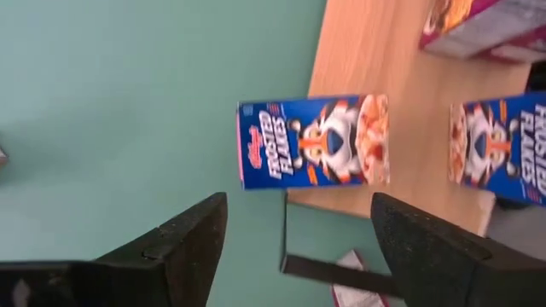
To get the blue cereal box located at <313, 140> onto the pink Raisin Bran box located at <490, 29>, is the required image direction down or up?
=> up
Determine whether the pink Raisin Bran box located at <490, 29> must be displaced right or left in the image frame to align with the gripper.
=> left
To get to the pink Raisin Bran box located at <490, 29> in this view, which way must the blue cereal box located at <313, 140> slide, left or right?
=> right
